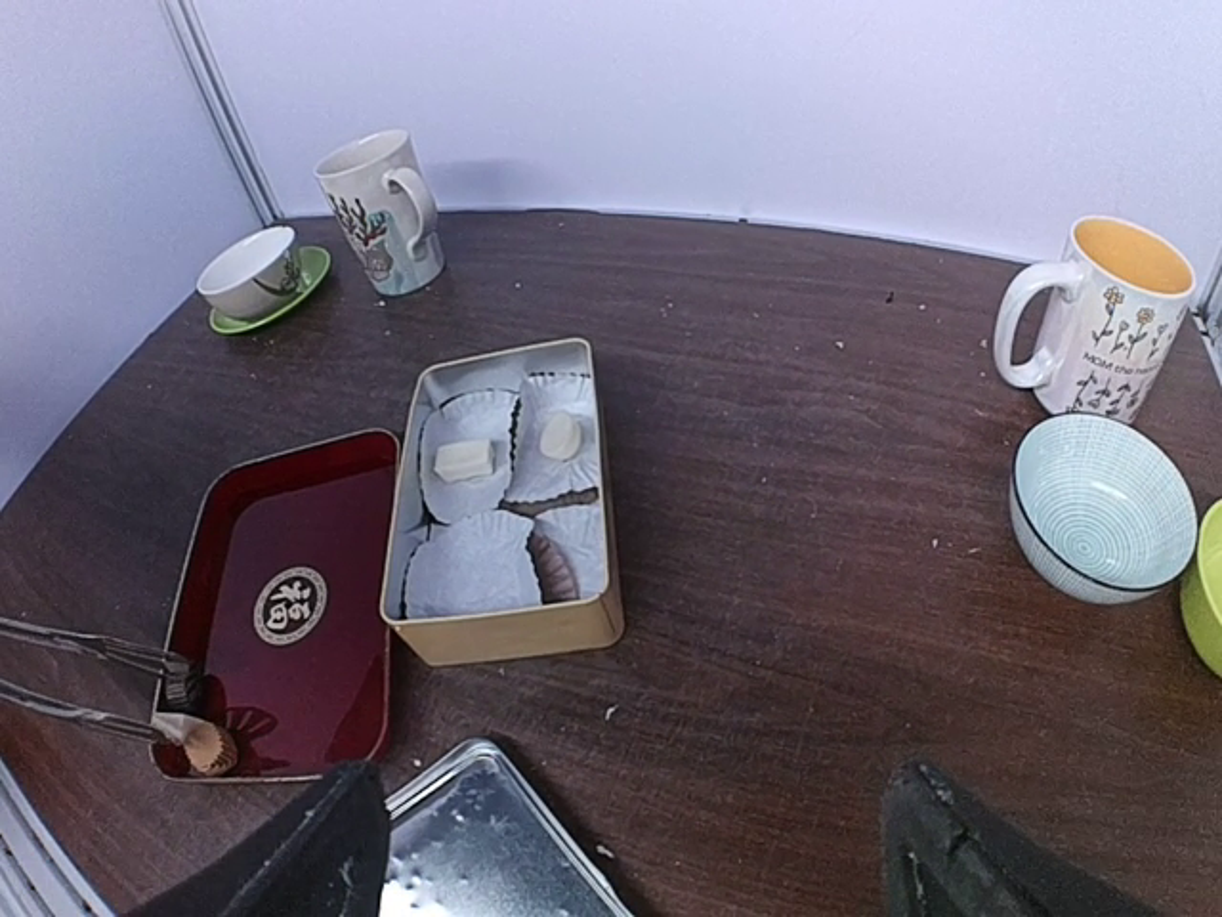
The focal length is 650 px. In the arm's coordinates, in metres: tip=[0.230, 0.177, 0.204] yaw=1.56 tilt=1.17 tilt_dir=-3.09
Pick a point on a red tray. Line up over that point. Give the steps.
Red tray: at (277, 616)
Going straight down, the gripper lands at: (699, 891)
Gap right in the picture ≈ -0.249 m
Gap up in the picture ≈ 0.147 m
Picture right, in the arm's axes = (cos(yaw), sin(yaw)) = (cos(1.56), sin(1.56)) = (0.011, 1.000)
Picture up, in the arm's axes = (-sin(yaw), cos(yaw)) = (-1.000, 0.011)
Move = gap right × picture right + gap up × picture up = -0.249 × (0.011, 1.000) + 0.147 × (-1.000, 0.011) = (-0.150, -0.247) m
Goal = tip + move = (0.230, 0.177) + (-0.150, -0.247) = (0.080, -0.070) m
Distance to move = √((-0.150)² + (-0.247)²) = 0.289 m
Lined up already (within 0.02 m)? 0.289 ≥ 0.02, so no
